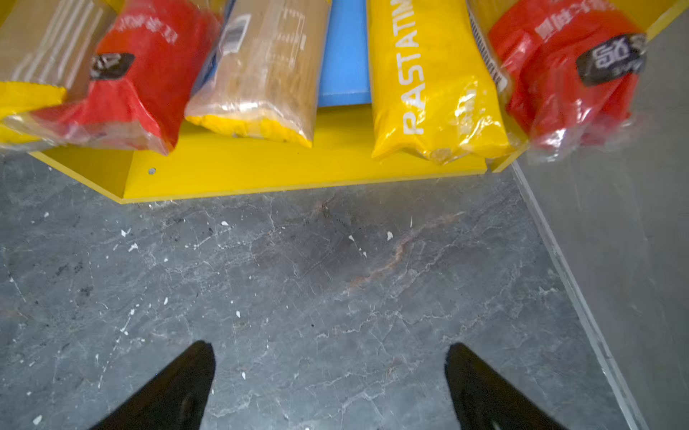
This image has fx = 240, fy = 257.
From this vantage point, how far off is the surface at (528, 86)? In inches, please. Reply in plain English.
Along the camera's viewing axis, the surface at (528, 86) is 6.5 in out.
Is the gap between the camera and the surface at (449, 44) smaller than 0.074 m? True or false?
False.
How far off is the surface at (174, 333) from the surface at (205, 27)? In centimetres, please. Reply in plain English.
Measured point to point, the surface at (205, 27) and the surface at (174, 333) are 27.6 cm apart.
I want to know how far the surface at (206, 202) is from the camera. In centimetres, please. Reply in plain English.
The z-distance from the camera to the surface at (206, 202) is 31.6 cm.
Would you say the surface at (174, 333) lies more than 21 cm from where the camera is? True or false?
True.
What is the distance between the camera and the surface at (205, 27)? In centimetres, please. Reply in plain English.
The camera is separated from the surface at (205, 27) by 18.4 cm.
